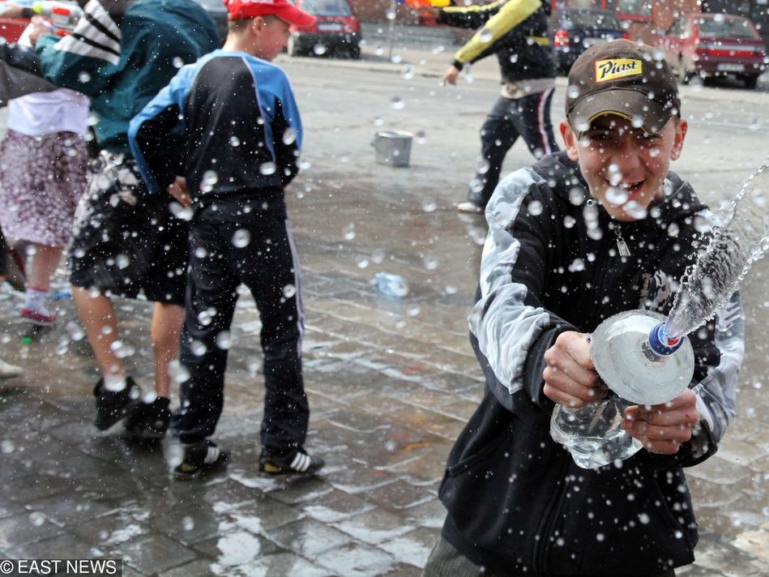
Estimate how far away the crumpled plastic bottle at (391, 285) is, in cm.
716.0
